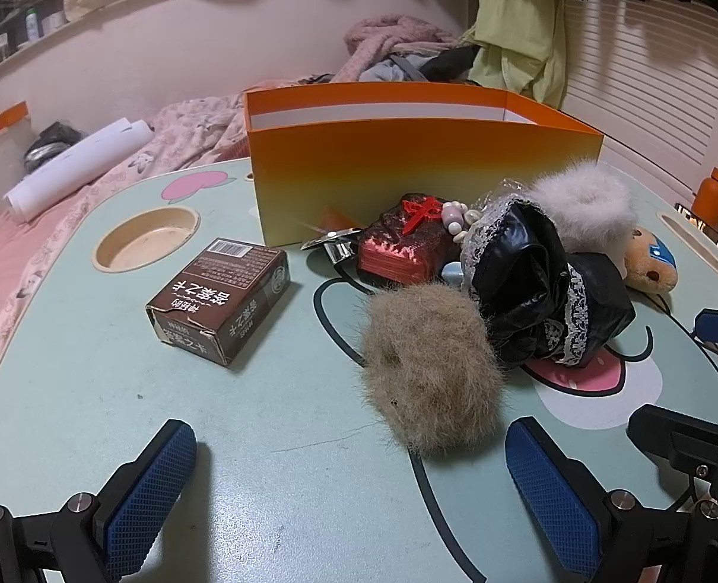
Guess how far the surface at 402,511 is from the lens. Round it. about 9cm
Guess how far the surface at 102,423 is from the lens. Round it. about 11cm
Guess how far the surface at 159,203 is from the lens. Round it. about 25cm
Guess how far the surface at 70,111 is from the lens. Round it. about 97cm
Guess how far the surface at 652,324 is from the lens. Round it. about 15cm
